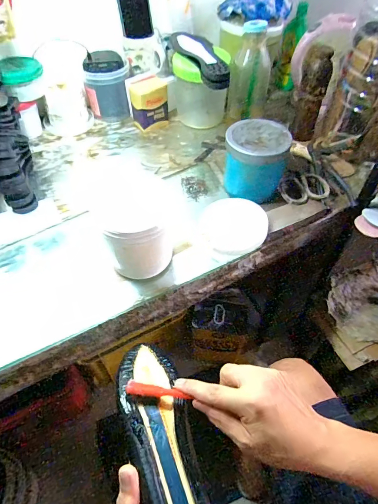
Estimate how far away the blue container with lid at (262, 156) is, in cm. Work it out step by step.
Endpoints: (257, 118), (258, 204)
Physical size ≈ 17.3 cm
Size in pixels = √((258 − 257)² + (204 − 118)²) = 86 px
Focal length ≈ 320 px
Distance from the camera = focal length × physical size ÷ size in pixels = 320 × 17.3 ÷ 86 = 64.4 cm
